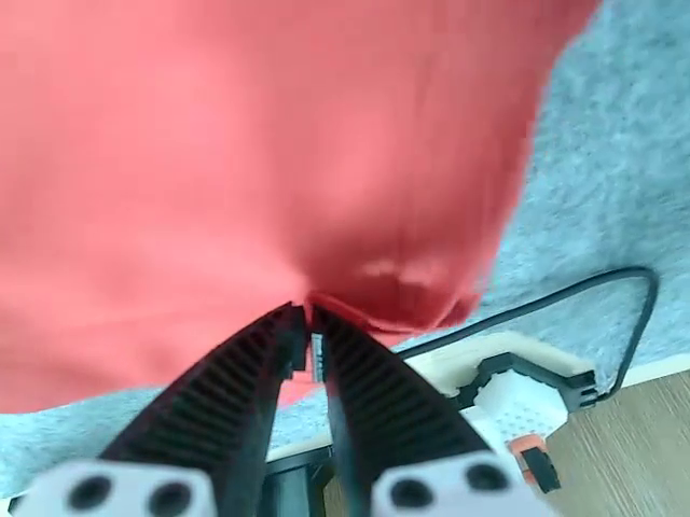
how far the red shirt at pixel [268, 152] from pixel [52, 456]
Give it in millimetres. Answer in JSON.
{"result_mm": 217}
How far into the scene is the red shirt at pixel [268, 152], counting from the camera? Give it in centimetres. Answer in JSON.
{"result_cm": 12.6}
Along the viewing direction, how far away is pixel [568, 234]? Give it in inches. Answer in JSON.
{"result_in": 6.7}
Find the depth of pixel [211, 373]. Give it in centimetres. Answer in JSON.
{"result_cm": 10.3}
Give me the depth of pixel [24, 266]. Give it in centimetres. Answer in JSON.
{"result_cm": 14.5}
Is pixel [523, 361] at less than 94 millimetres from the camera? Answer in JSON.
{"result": false}
